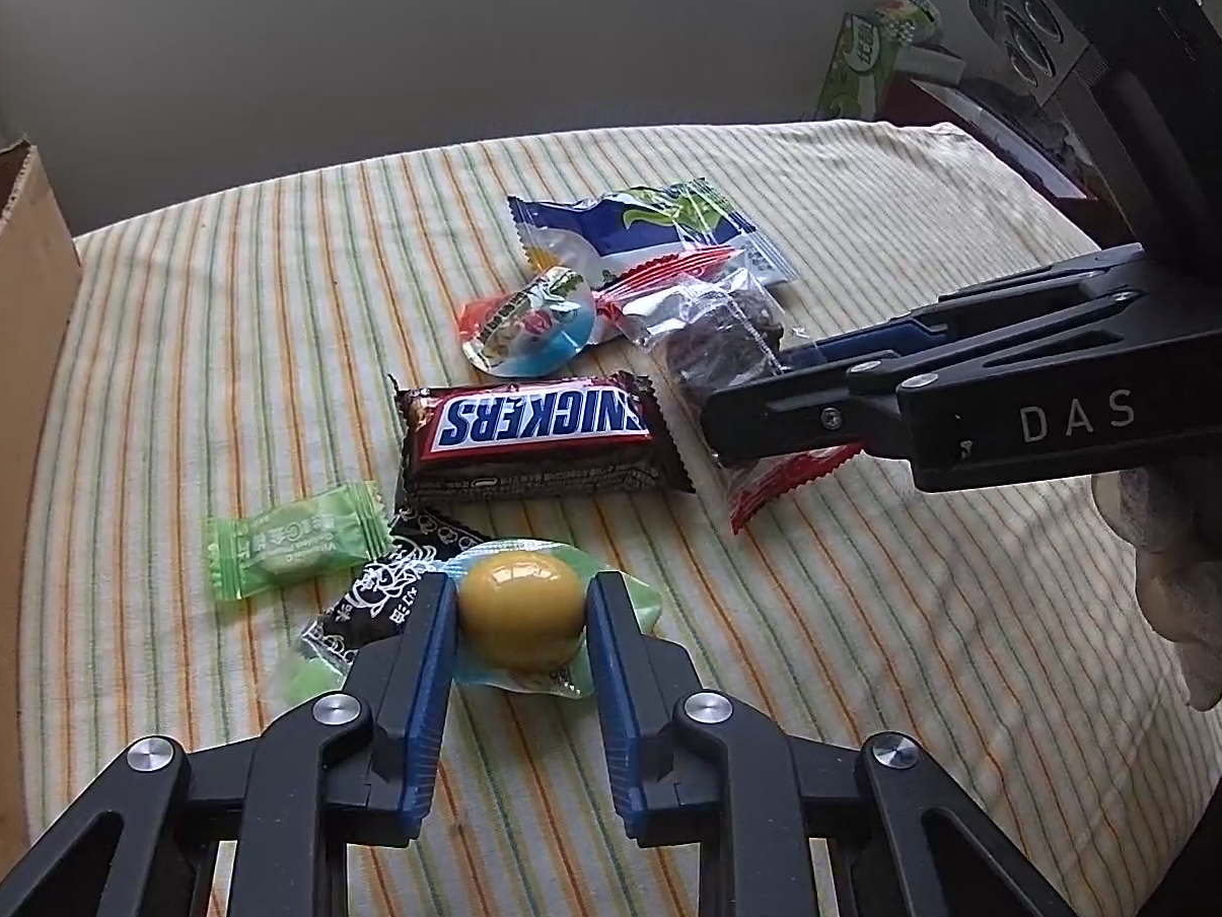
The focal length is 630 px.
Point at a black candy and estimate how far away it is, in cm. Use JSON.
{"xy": [387, 593], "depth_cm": 13.4}
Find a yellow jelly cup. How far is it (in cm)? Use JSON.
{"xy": [521, 606], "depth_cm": 11.7}
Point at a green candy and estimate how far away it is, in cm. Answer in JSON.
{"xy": [291, 540], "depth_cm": 14.3}
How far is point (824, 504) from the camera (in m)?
0.163
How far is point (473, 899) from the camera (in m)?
0.098
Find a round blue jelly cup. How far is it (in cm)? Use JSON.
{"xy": [534, 337], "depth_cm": 17.2}
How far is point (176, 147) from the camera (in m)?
0.560
